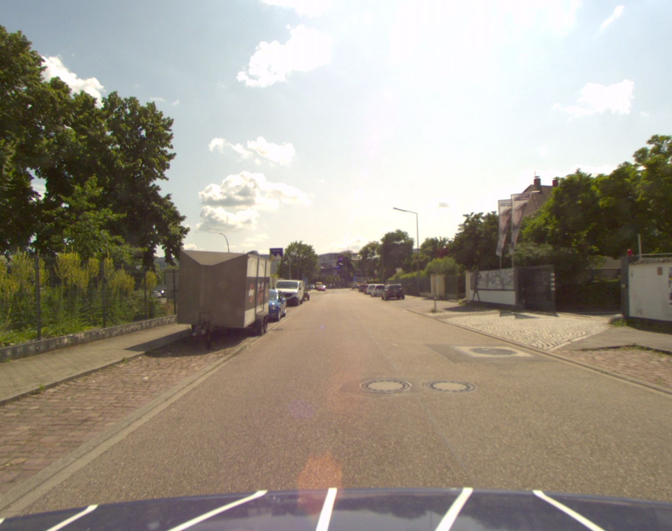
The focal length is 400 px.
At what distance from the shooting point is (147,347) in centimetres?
1067

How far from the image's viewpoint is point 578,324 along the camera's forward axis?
13011mm

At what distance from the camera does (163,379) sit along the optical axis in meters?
7.46

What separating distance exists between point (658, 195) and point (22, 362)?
22.9 m

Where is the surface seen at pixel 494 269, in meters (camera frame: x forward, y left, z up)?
(23.73, -9.34, -0.30)

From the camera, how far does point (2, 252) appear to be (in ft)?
62.4

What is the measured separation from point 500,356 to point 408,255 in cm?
6428

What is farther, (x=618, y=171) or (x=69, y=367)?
(x=618, y=171)

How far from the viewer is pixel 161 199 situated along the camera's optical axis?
21.7 m

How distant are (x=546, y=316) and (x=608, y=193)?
7.87 meters

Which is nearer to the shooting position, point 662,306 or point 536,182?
point 662,306

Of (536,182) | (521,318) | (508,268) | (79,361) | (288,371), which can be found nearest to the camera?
(288,371)

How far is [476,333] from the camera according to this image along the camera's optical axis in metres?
13.0

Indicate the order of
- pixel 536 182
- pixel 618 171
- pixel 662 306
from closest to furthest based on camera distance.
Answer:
pixel 662 306, pixel 618 171, pixel 536 182

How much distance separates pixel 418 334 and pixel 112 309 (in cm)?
1063

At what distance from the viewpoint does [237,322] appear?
438 inches

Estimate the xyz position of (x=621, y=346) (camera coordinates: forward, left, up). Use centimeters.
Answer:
(908, -653, -187)

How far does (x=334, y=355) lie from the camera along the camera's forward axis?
9.39 m

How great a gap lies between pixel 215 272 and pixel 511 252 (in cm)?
1451

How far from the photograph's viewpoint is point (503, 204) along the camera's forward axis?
2093 centimetres

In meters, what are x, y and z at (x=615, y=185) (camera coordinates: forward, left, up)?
(19.21, -13.18, 3.71)

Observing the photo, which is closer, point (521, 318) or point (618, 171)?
point (521, 318)

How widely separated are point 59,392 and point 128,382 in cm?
115
